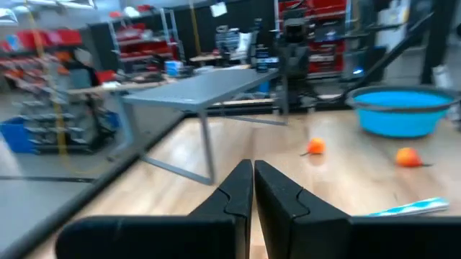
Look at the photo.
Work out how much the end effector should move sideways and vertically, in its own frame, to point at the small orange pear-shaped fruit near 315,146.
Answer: right by 6.2in, then down by 5.3in
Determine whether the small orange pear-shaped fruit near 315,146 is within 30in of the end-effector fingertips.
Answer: yes
